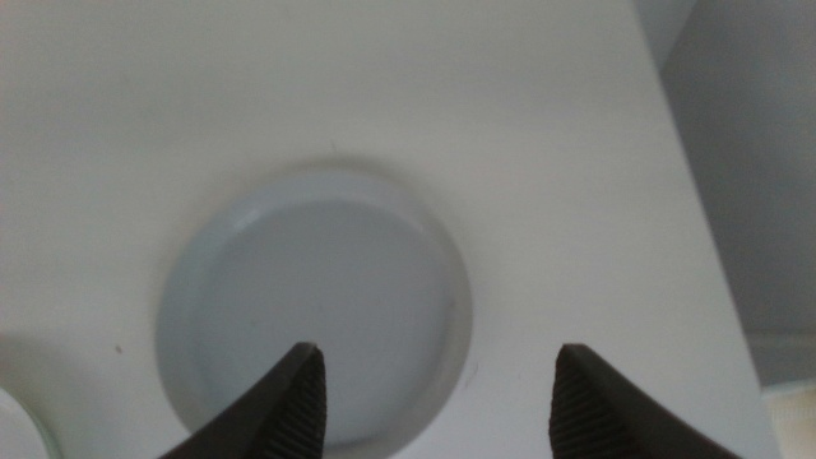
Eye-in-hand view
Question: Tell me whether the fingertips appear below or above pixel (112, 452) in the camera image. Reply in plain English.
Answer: In the camera image, the fingertips are above pixel (112, 452).

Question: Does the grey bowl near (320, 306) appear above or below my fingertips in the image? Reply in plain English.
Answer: The grey bowl near (320, 306) appears above the fingertips in the image.

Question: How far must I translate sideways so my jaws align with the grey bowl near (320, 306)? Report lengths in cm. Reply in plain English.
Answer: Lining my fingers up with the grey bowl takes a sideways move of 6.2 cm to the left.

